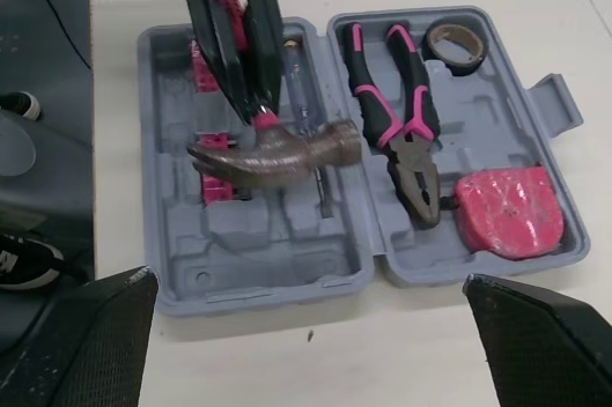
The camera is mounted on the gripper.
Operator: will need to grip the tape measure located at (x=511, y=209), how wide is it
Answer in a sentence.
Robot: A gripper closing on the tape measure located at (x=511, y=209) needs an opening of about 6.0 cm.
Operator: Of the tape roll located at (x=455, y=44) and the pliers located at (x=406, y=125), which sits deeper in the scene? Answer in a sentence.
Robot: Of the tape roll located at (x=455, y=44) and the pliers located at (x=406, y=125), the more distant from the viewpoint is the tape roll.
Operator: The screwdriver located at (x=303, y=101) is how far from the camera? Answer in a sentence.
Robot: The z-distance from the camera to the screwdriver located at (x=303, y=101) is 28.9 cm.
